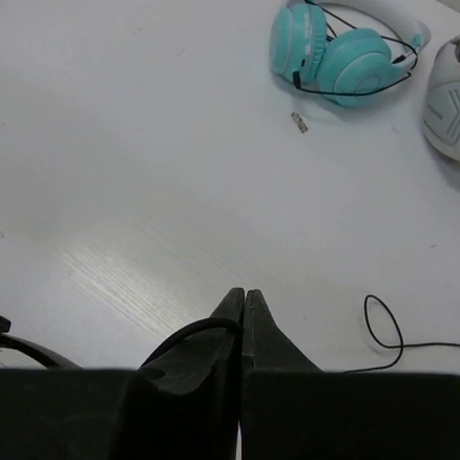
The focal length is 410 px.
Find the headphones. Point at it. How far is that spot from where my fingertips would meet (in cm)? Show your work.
Where the fingertips would meet: at (245, 299), depth ≈ 14.9 cm
Headphones: at (351, 65), depth ≈ 43.5 cm
Forward = object depth − fingertip depth = 43.5 − 14.9 = 28.6 cm
Right of the fingertips ≈ 10.1 cm
Down from the fingertips ≈ -21.0 cm
Distance = √(forward² + right² + down²) = √(28.6² + 10.1² + (-21.0)²) = 36.9 cm
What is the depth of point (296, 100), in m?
0.49
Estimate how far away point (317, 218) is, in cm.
43.5
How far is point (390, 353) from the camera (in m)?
0.39
